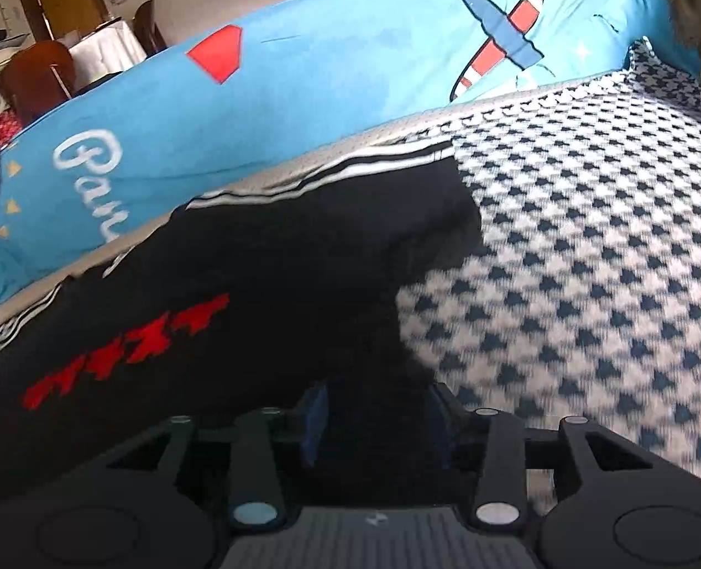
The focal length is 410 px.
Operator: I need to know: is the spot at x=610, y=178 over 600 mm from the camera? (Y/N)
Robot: N
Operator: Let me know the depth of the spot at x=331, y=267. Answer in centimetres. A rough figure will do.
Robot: 27 cm
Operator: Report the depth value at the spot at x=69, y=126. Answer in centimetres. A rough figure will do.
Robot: 35 cm
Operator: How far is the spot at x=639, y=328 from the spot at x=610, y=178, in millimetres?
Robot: 146 mm
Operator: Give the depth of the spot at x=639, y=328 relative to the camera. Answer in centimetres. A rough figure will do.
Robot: 18 cm
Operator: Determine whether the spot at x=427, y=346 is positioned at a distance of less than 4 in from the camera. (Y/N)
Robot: N
